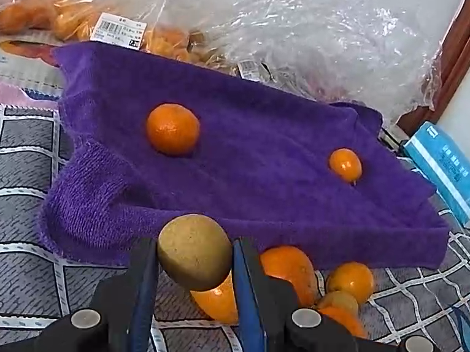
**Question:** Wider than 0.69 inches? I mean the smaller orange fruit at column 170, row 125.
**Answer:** yes

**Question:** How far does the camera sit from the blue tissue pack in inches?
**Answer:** 17.5

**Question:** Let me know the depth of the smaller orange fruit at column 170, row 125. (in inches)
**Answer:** 10.5

